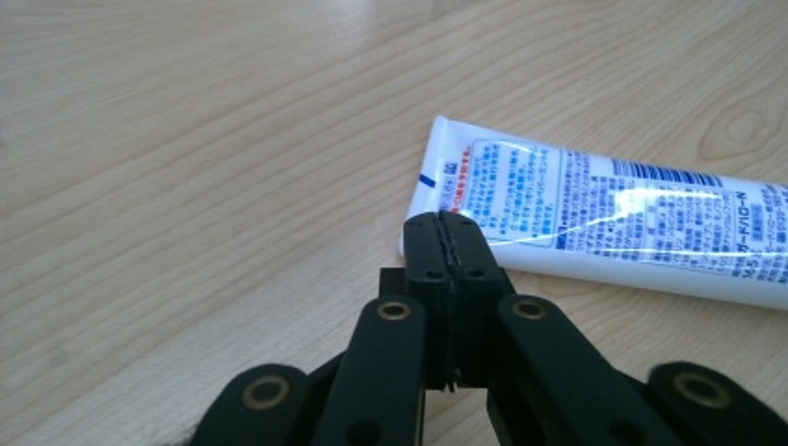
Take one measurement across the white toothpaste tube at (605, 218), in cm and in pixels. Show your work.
Actual size ≈ 4.4 cm
Edges: (594, 279), (617, 160)
Apparent size = √((617 - 594)² + (279 - 160)²) = 121 px
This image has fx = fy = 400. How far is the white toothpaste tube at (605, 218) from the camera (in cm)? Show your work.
Depth = focal length · actual size / apparent size = 400 · 4.4 / 121 = 14.5 cm
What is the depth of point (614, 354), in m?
0.14
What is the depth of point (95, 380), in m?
0.12
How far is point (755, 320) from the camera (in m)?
0.14
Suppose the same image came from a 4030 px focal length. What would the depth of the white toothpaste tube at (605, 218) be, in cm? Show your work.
Depth = focal length · actual size / apparent size = 4030 · 4.4 / 121 = 146.5 cm
